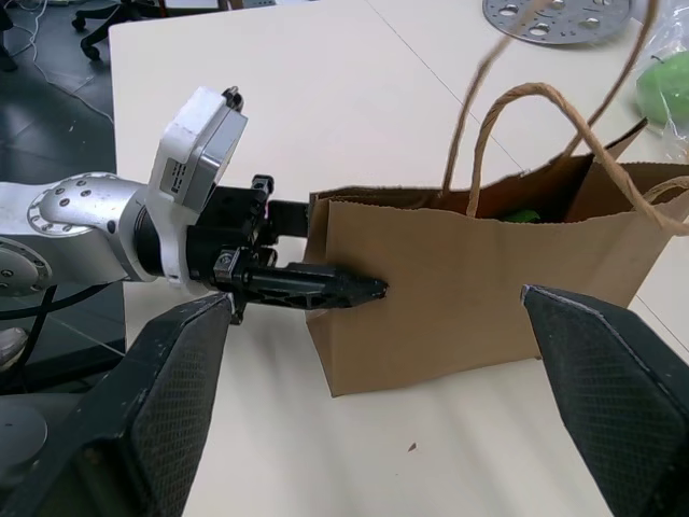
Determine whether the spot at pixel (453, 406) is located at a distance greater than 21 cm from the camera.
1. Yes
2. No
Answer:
1. Yes
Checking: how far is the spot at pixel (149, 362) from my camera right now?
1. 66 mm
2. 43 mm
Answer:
1. 66 mm
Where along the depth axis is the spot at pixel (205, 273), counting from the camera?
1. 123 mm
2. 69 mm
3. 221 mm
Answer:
3. 221 mm
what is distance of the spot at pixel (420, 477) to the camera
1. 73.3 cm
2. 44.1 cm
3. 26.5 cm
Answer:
3. 26.5 cm
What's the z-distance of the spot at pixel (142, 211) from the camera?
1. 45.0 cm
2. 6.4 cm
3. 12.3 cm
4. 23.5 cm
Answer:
4. 23.5 cm
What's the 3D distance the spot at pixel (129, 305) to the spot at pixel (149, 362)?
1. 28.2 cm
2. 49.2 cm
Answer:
1. 28.2 cm
